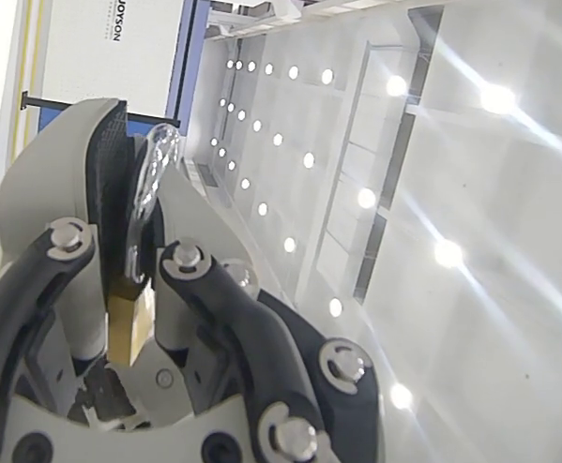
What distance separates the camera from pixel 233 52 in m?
10.482

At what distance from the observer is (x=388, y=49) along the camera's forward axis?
873.3 cm

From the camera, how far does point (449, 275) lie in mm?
8507

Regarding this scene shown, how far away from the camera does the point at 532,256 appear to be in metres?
7.665

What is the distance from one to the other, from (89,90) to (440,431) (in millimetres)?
7595

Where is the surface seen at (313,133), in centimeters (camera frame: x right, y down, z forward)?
(72.1, -208.4, 1003.8)

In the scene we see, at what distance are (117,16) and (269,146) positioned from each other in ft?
26.494

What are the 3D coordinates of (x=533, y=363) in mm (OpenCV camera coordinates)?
(3458, 1799, 7830)

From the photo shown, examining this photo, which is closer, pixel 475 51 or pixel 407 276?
pixel 475 51

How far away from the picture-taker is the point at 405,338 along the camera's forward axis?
355.15 inches

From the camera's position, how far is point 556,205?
7344 mm

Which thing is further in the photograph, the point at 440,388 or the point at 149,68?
the point at 440,388

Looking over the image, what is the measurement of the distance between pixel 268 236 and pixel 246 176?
1.660m

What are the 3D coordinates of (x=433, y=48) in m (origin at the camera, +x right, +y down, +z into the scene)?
(2.616, -3.137, 8.264)

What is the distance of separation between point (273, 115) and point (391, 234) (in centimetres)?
374.3

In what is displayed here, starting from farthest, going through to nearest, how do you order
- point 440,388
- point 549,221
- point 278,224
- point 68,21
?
point 278,224, point 440,388, point 549,221, point 68,21

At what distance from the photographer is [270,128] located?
10.862m

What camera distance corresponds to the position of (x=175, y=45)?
3.064m

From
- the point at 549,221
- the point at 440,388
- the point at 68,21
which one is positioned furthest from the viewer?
the point at 440,388

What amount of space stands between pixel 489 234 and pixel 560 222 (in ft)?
3.160

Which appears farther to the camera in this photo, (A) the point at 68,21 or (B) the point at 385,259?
(B) the point at 385,259

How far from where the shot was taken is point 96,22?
9.321ft

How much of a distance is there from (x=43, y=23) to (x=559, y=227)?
7206 mm
